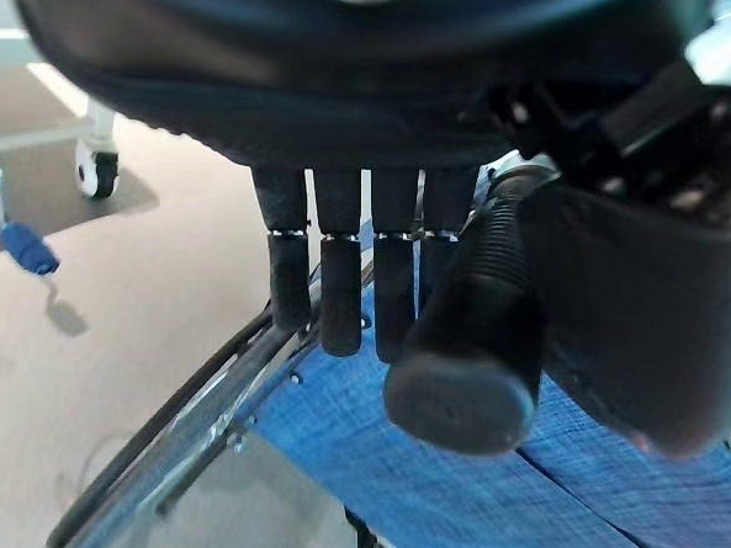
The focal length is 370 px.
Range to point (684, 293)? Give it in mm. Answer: Approximately 41 mm.
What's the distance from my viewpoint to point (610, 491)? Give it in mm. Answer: Its depth is about 239 mm.
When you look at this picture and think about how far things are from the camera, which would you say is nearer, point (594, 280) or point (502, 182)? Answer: Pretty sure it's point (594, 280).
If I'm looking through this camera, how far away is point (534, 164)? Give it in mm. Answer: Roughly 128 mm.
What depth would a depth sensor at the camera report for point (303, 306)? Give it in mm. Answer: Around 137 mm.
